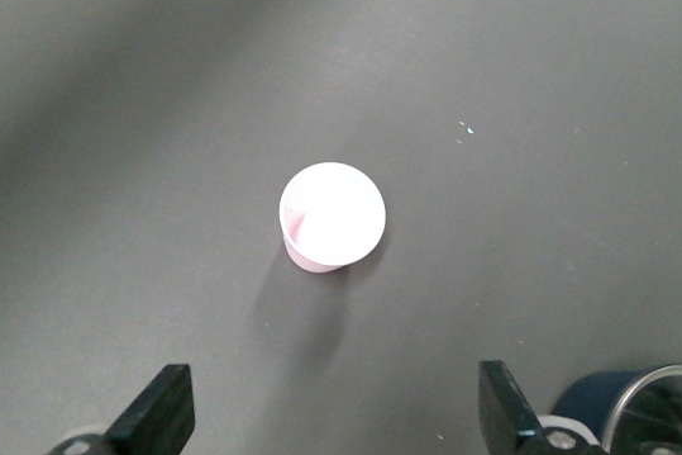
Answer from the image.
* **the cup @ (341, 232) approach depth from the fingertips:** 0.263 m
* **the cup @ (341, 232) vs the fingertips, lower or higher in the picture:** higher
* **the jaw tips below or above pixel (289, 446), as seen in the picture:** above
